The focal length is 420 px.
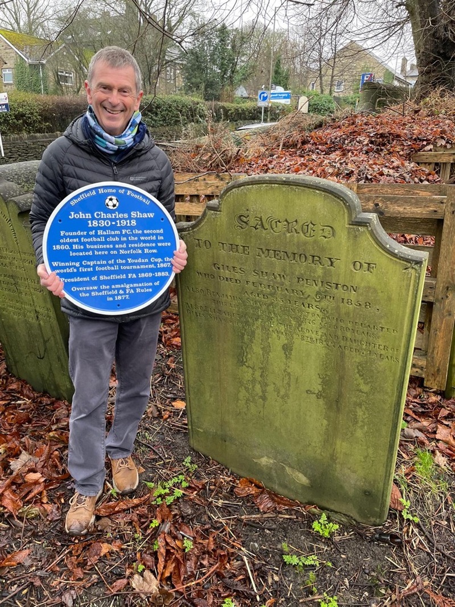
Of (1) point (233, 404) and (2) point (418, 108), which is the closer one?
(1) point (233, 404)

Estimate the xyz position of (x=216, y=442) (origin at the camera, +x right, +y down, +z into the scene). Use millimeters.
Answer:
(-71, 936, 2850)

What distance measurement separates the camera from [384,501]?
7.54 ft

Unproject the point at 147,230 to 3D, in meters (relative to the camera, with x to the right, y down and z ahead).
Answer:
(-0.42, -0.38, 2.23)

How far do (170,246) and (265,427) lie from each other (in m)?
1.23

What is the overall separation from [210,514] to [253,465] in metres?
0.40

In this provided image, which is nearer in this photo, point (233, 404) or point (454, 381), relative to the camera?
point (233, 404)

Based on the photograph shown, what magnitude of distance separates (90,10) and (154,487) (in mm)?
14904

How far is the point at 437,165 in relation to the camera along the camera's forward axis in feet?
24.8

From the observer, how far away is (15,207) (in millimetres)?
3029

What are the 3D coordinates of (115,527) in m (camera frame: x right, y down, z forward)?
(-0.64, 1.27, 2.40)

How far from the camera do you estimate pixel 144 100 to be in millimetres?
20594

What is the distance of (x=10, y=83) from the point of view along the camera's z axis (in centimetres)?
4216

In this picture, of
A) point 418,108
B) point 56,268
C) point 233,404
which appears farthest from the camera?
point 418,108

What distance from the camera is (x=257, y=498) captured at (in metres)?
2.63

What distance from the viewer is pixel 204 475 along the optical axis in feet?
9.21

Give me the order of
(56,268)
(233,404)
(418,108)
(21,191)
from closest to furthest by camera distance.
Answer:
(56,268)
(233,404)
(21,191)
(418,108)

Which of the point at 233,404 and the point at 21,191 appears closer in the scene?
the point at 233,404

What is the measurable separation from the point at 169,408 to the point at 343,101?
119 ft

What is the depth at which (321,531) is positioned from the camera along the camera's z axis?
2.36 meters

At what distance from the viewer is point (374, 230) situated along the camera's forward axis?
6.16 ft

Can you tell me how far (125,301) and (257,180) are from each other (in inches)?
36.3

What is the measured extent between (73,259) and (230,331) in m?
0.95
